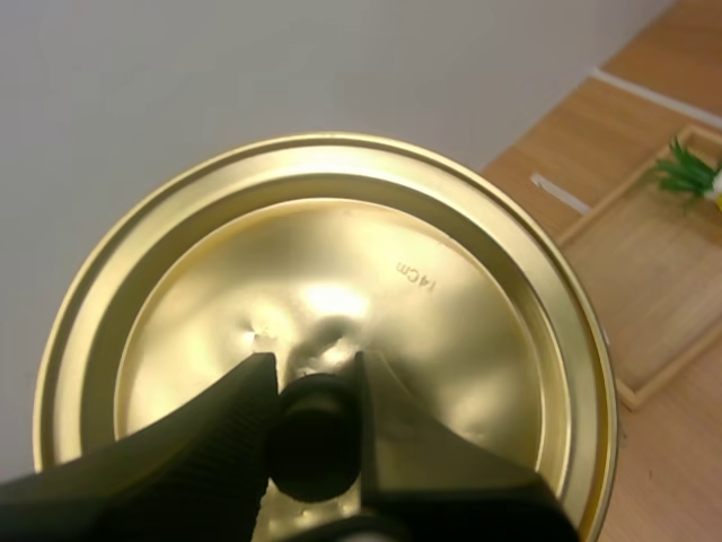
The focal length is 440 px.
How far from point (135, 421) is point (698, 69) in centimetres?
64.8

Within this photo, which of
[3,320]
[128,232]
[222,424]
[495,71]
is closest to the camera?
[222,424]

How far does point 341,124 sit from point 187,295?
304 millimetres

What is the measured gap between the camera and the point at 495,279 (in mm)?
140

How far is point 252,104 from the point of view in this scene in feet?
1.135

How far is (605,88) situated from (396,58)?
1.022 feet

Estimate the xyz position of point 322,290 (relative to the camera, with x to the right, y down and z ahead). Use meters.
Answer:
(-0.015, 0.007, 0.140)

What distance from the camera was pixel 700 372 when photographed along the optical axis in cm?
37.4

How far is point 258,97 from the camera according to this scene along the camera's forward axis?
0.345m

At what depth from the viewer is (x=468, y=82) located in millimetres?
457

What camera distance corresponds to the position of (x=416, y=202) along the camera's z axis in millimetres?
137

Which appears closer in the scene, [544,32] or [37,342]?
[37,342]

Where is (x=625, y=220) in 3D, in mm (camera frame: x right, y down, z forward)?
(266, -51, 451)

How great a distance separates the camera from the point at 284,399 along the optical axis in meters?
0.119

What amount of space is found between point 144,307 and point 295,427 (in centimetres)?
6.4

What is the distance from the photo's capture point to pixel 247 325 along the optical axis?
0.451ft

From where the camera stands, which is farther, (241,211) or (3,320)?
(3,320)

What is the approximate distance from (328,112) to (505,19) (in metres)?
0.208

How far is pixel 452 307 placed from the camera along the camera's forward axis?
0.463 ft

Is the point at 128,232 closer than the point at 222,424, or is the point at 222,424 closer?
the point at 222,424

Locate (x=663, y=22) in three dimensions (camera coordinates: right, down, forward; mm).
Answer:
(375, -315, 553)

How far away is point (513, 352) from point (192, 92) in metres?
0.292

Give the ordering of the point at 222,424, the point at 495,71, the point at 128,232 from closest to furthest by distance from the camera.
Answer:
the point at 222,424, the point at 128,232, the point at 495,71
